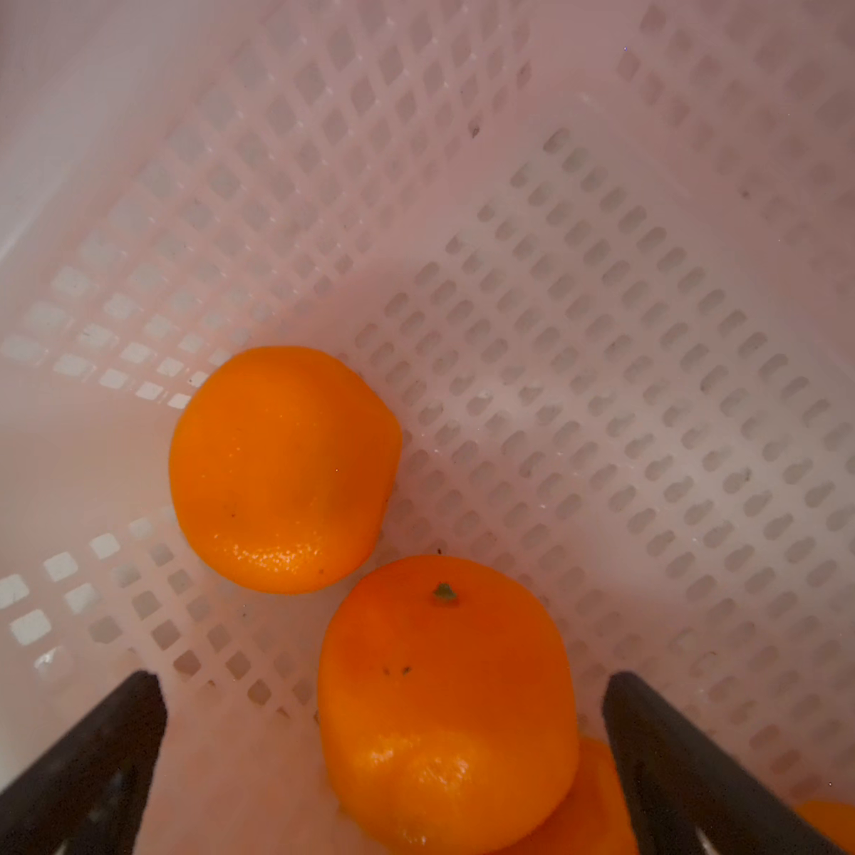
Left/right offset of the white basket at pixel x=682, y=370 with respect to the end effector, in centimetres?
Should be 10.6cm to the right.

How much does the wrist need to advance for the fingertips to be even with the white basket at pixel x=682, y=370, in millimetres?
About 99mm, forward only.

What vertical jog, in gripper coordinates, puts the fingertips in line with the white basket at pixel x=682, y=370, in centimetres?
Move the gripper 2.9cm up.

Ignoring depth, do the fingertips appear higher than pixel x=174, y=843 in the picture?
Yes.

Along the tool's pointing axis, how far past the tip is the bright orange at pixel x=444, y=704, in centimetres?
That'd be 1.3cm.

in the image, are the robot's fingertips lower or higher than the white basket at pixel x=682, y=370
In the image, the robot's fingertips appear lower than the white basket at pixel x=682, y=370.

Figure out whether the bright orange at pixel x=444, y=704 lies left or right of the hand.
Confirmed: right.

